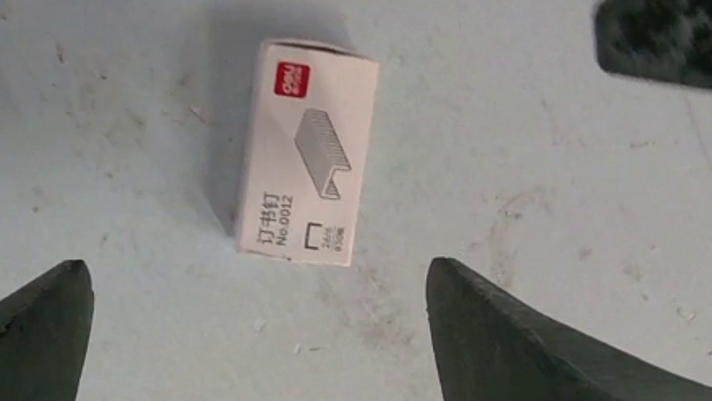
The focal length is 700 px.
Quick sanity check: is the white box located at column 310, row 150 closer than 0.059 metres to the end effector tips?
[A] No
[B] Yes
B

